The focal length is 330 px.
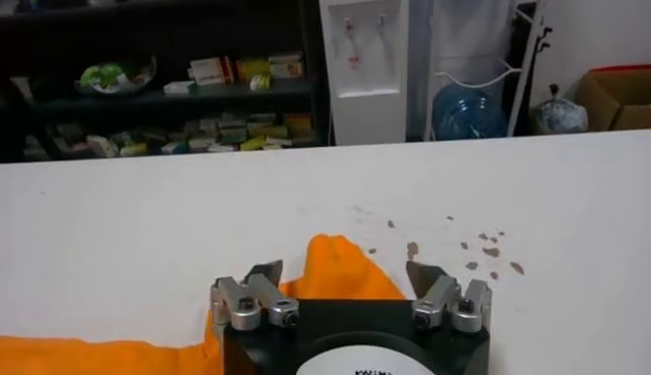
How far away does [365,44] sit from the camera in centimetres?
119.4

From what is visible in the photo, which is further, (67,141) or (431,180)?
(67,141)

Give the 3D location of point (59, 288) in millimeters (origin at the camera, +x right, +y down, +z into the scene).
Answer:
(-208, 77, 254)

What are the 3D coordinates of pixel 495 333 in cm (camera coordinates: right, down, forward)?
(9.5, 8.3, 18.9)

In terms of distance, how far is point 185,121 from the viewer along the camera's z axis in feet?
5.829

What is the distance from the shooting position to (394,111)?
4.374ft

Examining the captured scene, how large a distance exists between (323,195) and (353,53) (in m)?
1.044

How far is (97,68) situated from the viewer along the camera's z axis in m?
1.492

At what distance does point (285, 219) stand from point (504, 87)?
142.2 cm

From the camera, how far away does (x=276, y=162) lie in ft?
1.176

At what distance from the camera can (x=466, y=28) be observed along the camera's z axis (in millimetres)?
1447

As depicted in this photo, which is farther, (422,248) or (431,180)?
(431,180)

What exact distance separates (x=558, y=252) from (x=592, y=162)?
123mm

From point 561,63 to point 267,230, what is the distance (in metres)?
1.768

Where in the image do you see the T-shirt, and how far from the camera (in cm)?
(331, 268), 22.6 cm

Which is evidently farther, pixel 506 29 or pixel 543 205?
pixel 506 29

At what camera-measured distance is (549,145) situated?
32.3cm

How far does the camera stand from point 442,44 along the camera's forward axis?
149.8 centimetres
